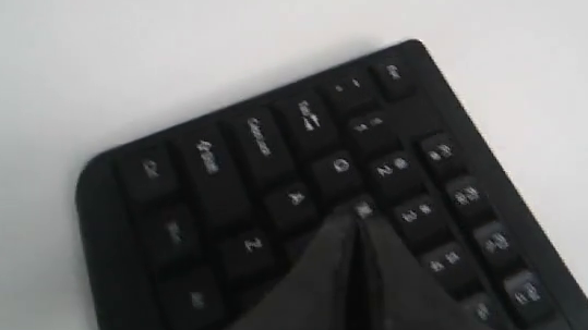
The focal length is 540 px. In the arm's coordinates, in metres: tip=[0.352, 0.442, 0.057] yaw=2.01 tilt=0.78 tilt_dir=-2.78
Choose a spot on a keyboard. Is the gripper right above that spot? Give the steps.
Keyboard: pixel (200, 211)
Going straight down, the gripper lands at: (331, 314)
Error right in the image ≈ -0.046 m
Error up in the image ≈ 0.031 m
Image right, in the arm's axes = (cos(yaw), sin(yaw)) = (cos(2.01), sin(2.01)) = (-0.425, 0.905)
Image up, in the arm's axes = (-sin(yaw), cos(yaw)) = (-0.905, -0.425)
Move = error right × image right + error up × image up = -0.046 × (-0.425, 0.905) + 0.031 × (-0.905, -0.425) = (-0.009, -0.055) m
New position = tip + move = (0.352, 0.442) + (-0.009, -0.055) = (0.343, 0.387) m
Distance to move = √((-0.009)² + (-0.055)²) = 0.056 m
Lined up (within 0.02 m)? 0.056 ≥ 0.02, so no
